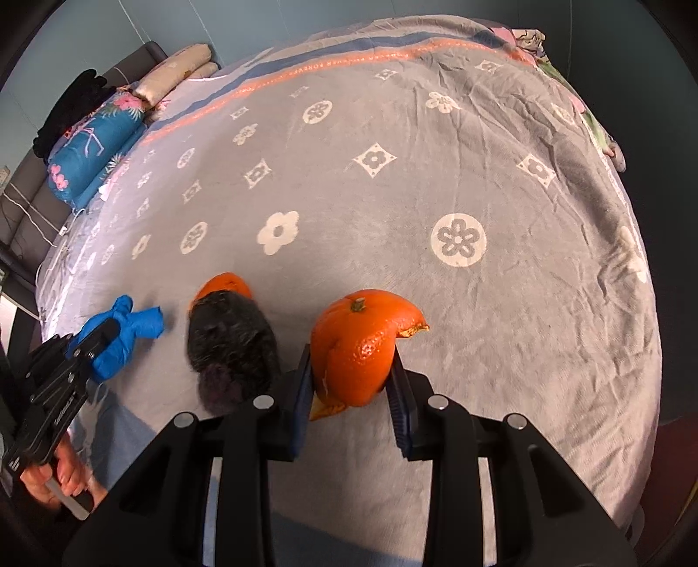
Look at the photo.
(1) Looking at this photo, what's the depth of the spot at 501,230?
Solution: About 17.7 cm.
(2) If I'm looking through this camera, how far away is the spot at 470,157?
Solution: About 21.3 cm.
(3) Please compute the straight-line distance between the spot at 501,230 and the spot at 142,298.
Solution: About 40.0 cm.
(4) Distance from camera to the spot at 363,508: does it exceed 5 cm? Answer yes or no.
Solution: Yes.
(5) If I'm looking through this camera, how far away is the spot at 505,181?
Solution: About 19.2 cm.
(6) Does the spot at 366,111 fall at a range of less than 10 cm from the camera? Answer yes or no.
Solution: No.
